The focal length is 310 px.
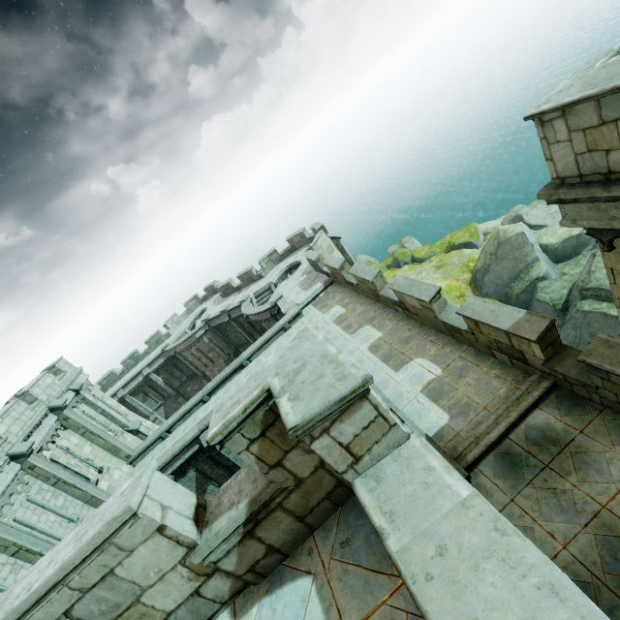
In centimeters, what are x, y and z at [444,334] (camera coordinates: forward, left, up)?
(1106, -479, -88)

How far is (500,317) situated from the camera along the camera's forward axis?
25.3 ft

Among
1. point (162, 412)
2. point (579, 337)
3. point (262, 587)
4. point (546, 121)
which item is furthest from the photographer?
point (162, 412)

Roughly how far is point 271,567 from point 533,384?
7.40m

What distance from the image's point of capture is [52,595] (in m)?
2.54

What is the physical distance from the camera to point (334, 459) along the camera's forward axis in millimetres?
2275

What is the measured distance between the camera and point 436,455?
2.25 metres

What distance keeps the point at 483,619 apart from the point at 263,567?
235 cm

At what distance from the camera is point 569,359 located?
6797 millimetres

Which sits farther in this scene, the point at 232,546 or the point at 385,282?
the point at 385,282

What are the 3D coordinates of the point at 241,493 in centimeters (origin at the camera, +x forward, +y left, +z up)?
(308, 68, -182)

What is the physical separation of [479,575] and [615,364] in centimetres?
599

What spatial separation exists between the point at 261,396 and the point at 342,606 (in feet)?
6.11

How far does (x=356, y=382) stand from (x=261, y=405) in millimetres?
948

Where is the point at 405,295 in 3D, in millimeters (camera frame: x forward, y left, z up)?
(11445, -3523, 519)

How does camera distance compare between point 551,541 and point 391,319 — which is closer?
point 551,541

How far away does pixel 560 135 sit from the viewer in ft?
14.6

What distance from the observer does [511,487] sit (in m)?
6.44

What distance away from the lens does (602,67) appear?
3.96 m

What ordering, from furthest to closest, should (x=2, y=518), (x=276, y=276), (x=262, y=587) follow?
(x=276, y=276)
(x=2, y=518)
(x=262, y=587)

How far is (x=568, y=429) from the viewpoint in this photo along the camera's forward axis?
6.56 metres

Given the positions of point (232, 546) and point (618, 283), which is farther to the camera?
point (618, 283)

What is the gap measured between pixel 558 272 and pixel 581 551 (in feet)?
75.4
